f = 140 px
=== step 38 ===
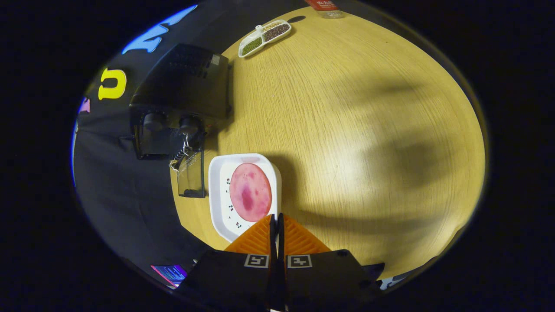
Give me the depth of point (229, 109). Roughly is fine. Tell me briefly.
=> Roughly 26 centimetres.
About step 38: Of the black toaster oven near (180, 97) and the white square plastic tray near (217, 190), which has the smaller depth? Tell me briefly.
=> That's the black toaster oven.
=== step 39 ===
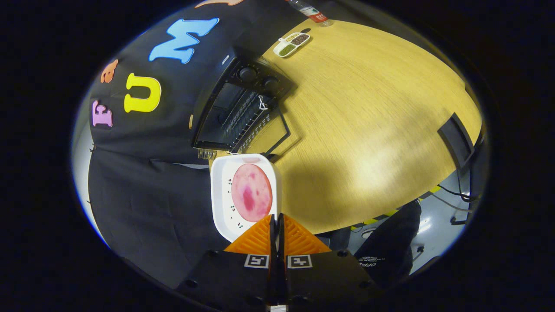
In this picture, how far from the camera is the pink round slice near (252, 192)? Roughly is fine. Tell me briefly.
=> 17 centimetres.
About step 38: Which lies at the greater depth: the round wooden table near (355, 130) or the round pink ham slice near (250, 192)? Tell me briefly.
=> The round pink ham slice is deeper.
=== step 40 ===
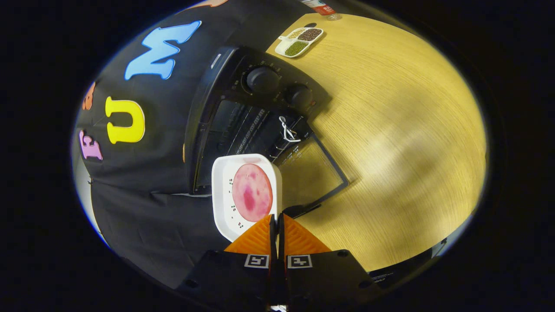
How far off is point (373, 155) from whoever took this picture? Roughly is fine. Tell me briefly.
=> 16 centimetres.
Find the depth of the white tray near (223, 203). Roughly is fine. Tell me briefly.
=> Somewhere near 21 centimetres.
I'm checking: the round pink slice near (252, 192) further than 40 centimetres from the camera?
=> No.
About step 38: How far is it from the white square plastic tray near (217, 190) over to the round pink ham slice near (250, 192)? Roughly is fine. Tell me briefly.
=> Around 8 centimetres.
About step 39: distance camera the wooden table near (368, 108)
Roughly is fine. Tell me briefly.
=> Roughly 19 centimetres from the viewpoint.
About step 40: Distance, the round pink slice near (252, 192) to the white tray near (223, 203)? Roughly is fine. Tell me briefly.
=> It's about 9 centimetres.
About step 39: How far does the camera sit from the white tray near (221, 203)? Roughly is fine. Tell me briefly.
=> Roughly 21 centimetres.
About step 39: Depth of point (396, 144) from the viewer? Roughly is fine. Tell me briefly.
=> The camera is 15 centimetres from point (396, 144).
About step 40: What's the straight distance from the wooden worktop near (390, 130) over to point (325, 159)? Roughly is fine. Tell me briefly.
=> They're about 12 centimetres apart.
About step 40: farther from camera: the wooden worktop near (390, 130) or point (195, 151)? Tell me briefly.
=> Point (195, 151).
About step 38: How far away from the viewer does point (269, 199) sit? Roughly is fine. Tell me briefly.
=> Estimated at 15 centimetres.
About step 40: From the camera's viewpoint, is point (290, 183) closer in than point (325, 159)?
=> No.
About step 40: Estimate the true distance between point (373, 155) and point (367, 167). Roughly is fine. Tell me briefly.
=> That's roughly 2 centimetres.
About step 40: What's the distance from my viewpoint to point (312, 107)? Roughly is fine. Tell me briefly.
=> About 21 centimetres.
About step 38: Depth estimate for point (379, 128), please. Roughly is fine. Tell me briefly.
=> 11 centimetres from the camera.
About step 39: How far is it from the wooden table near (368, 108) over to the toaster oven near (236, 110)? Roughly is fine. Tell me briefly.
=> About 38 centimetres, straight-line.
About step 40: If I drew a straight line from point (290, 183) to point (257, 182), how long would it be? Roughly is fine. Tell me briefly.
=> Somewhere around 14 centimetres.
